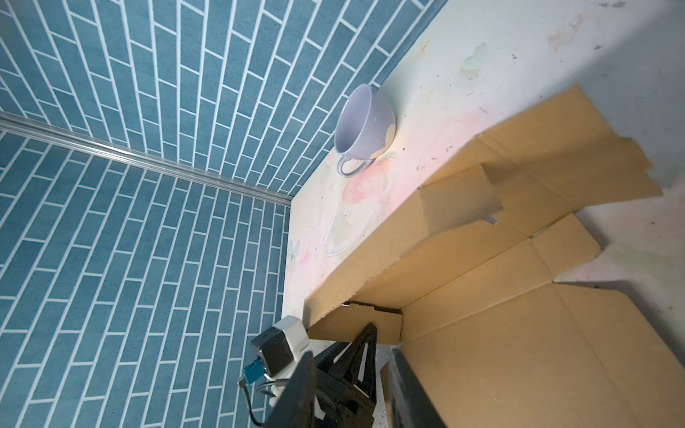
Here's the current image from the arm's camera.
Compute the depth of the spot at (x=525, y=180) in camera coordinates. 6.5 inches.
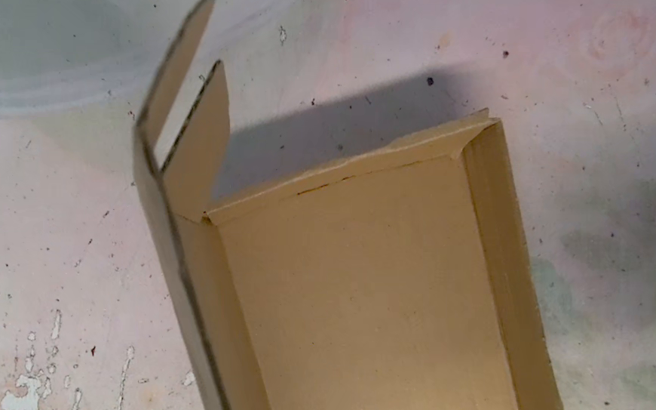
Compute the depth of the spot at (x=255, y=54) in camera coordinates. 11.4 inches.
